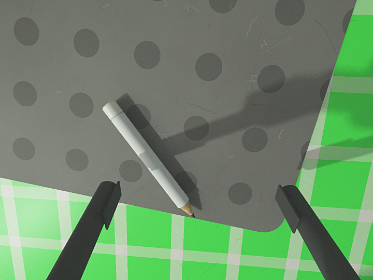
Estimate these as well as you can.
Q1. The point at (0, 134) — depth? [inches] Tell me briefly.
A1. 6.7 in.

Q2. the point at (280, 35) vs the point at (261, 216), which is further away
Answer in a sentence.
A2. The point at (261, 216) sits farther back.

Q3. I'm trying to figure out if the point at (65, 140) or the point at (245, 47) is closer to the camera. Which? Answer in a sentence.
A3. The point at (245, 47) sits closer.

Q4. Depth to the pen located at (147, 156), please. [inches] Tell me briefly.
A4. Close to 6.1 in.

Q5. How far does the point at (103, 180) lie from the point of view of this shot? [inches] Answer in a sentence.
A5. That's 6.8 in.

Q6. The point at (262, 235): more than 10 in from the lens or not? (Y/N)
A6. N

